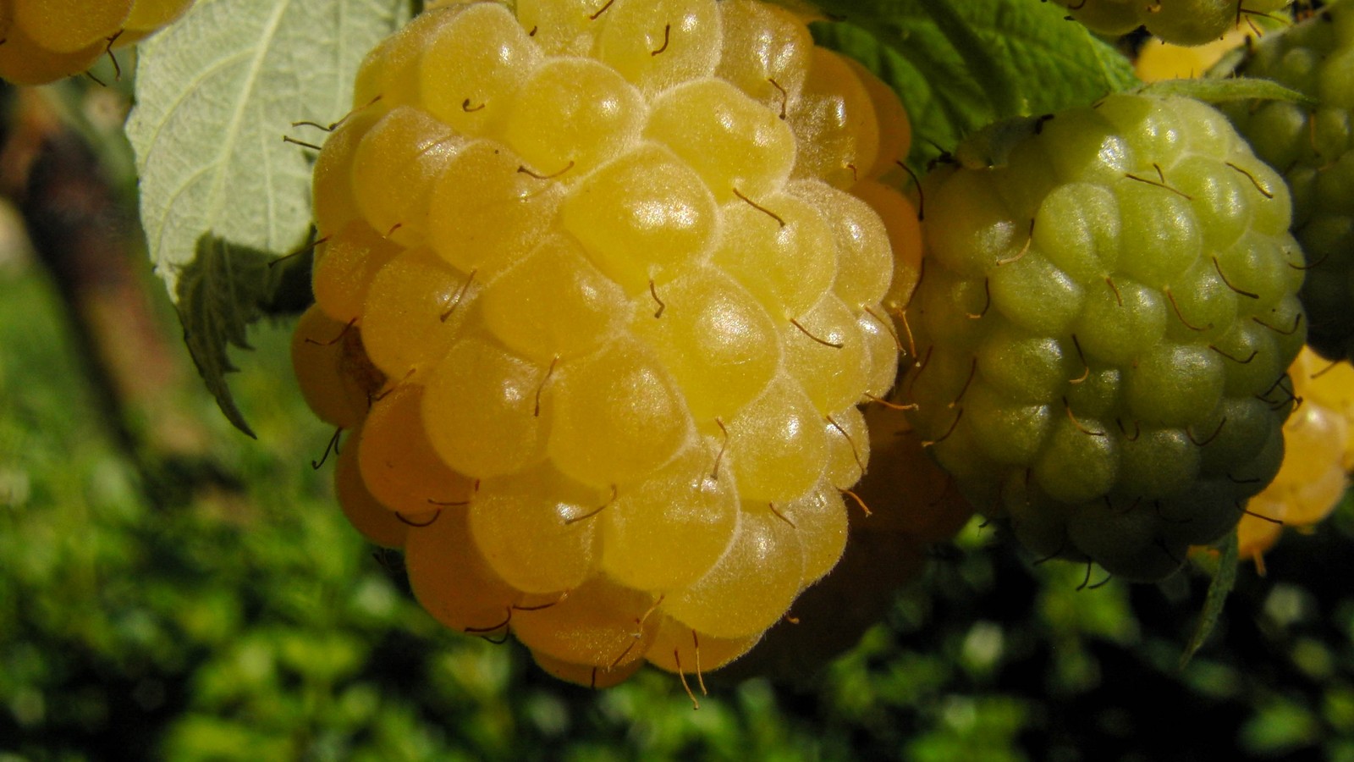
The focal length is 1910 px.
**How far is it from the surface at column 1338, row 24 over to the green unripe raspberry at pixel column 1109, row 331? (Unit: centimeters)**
1.7 cm

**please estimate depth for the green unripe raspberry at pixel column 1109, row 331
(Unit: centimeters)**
6.9 cm

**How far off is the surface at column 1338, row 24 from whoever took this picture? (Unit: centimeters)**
7.5 cm

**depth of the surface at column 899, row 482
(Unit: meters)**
0.073 m

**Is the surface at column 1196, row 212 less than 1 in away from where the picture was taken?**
no

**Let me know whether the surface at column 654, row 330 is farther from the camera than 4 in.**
no

